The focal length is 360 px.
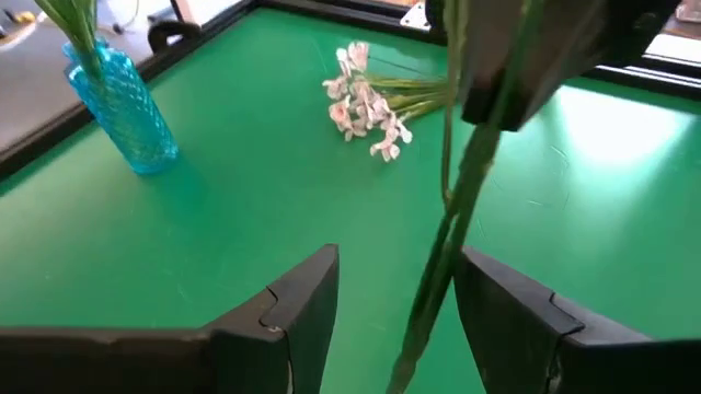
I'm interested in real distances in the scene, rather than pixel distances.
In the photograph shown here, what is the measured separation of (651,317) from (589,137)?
220mm

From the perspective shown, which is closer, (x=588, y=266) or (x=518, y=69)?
(x=518, y=69)

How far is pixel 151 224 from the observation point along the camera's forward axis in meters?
0.336

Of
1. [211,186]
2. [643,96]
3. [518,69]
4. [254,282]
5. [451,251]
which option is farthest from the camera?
[643,96]

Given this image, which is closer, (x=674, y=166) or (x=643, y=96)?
(x=674, y=166)

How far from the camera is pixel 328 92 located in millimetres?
445

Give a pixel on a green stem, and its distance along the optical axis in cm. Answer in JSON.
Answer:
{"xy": [444, 263], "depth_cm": 9.9}

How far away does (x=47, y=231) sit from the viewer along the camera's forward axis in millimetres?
331

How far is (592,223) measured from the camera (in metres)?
0.339

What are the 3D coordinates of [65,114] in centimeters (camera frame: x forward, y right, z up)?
(42.2, -34.7, 10.3)

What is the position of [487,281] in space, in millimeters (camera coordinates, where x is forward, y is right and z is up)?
(80, 30, -19)

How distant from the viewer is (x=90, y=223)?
336 millimetres

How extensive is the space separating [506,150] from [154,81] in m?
0.472

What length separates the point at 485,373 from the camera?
0.081 meters

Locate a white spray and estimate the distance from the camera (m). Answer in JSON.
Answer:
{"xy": [367, 104], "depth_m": 0.409}

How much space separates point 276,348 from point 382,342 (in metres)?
0.233

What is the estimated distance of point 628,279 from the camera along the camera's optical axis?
0.301 metres

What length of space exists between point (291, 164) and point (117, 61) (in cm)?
18.1

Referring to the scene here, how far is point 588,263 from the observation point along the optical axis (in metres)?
0.311
